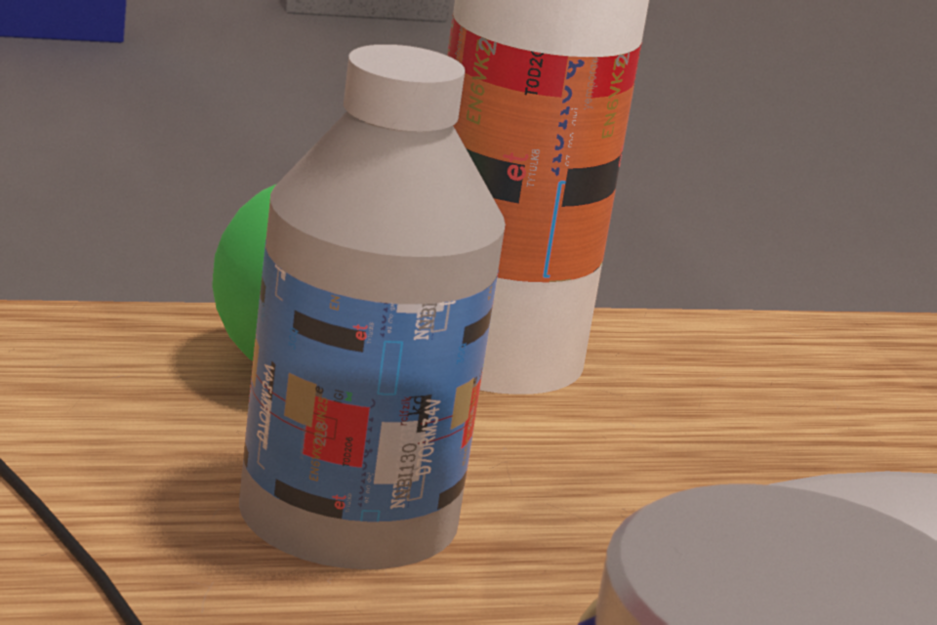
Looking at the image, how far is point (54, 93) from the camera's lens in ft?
9.23

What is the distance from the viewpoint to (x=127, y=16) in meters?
3.19

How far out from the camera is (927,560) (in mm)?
344

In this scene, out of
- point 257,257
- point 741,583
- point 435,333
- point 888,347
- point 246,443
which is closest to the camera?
point 741,583

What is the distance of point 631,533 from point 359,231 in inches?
7.30

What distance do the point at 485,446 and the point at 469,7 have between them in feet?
0.44

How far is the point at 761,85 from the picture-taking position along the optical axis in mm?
3322

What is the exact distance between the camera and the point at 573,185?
2.053 feet

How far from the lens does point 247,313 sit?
610 millimetres

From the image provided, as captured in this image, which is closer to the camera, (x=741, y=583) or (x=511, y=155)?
(x=741, y=583)

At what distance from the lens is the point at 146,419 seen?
60.3 cm

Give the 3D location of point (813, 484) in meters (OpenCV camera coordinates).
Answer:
(0.097, 0.049, 0.565)

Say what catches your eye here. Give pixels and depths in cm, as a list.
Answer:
- bottle (373,325): 51.2 cm

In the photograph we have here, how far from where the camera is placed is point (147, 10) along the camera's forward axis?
3.23m

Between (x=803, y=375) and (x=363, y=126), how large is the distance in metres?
0.24

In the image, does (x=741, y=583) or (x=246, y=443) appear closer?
(x=741, y=583)

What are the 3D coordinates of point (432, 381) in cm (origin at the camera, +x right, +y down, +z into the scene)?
(-0.9, 1.8, 52.5)

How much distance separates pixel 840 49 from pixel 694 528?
3.35 metres
